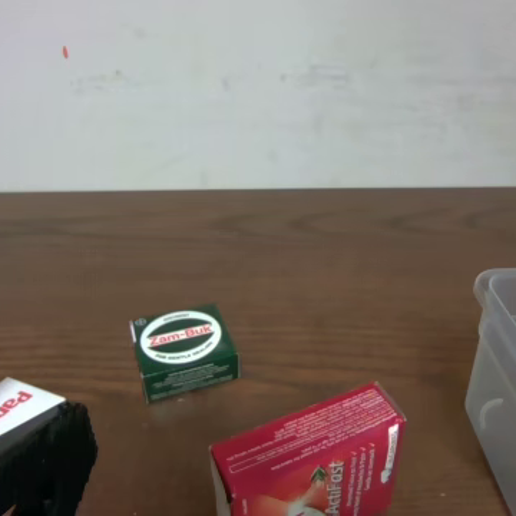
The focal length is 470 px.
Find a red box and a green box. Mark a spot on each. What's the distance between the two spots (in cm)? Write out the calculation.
Red box: at (310, 466), depth ≈ 19.5 cm
Green box: at (187, 353), depth ≈ 31.3 cm
Offset across the image ≈ 8.5 cm
Depth offset = 31.3 - 19.5 = 11.8 cm
Straight-line distance = √(offset across the image² + depth offset²) = √(8.5² + 11.8²) = 14.5 cm
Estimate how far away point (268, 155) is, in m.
0.59
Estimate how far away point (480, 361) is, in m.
0.27
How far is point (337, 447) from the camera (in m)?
0.20
